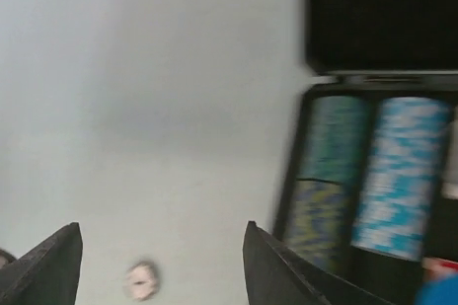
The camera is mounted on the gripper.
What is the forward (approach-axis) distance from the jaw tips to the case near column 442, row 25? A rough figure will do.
About 8in.

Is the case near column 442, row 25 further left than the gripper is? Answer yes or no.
No.

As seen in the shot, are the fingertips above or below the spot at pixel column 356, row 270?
Above.

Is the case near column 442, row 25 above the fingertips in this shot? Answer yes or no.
Yes.

